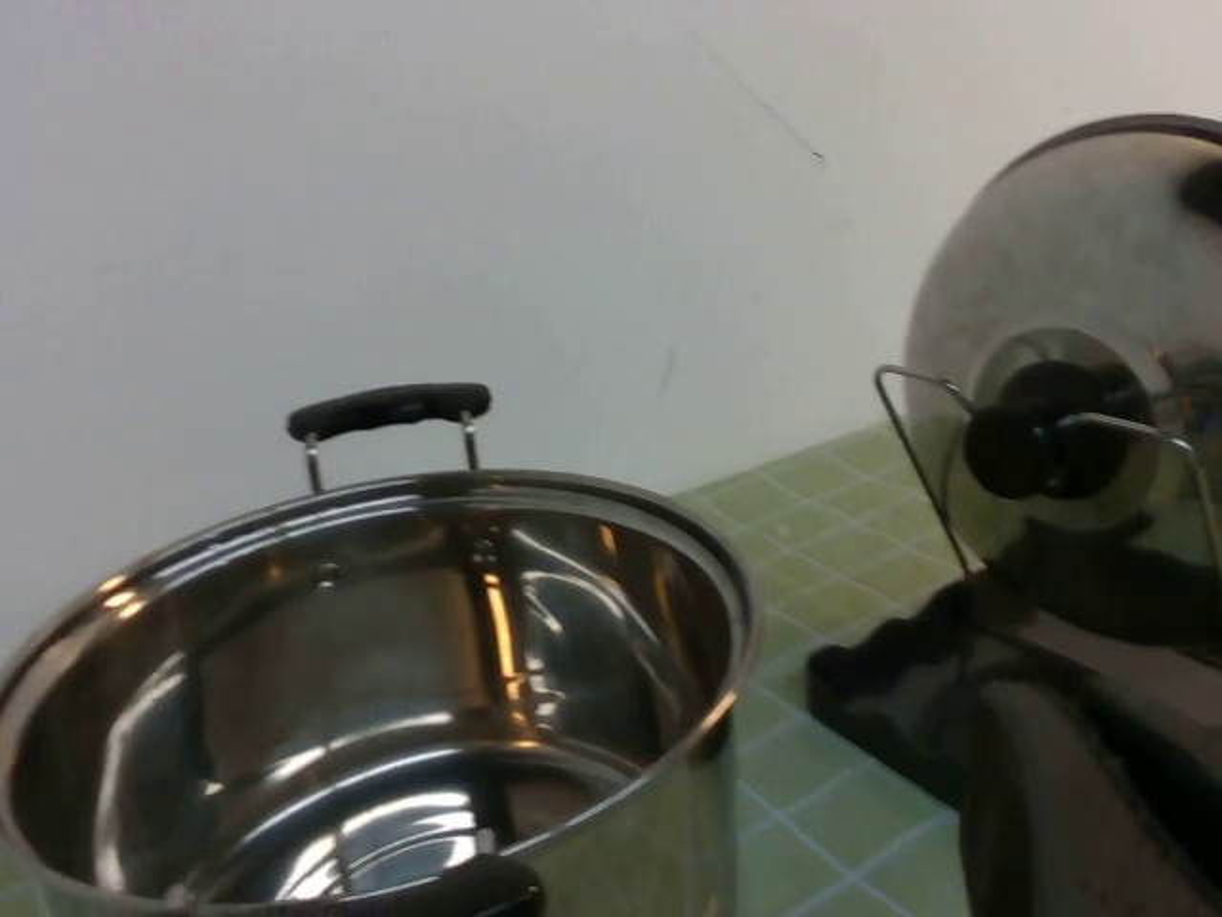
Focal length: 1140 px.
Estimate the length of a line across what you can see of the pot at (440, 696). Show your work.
True span ~ 23.1 cm
Edges: (23, 651), (755, 651)
Span in the image = 755 - 23 = 732 px
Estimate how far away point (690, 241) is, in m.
0.668
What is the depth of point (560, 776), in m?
0.472
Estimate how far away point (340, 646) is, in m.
0.455
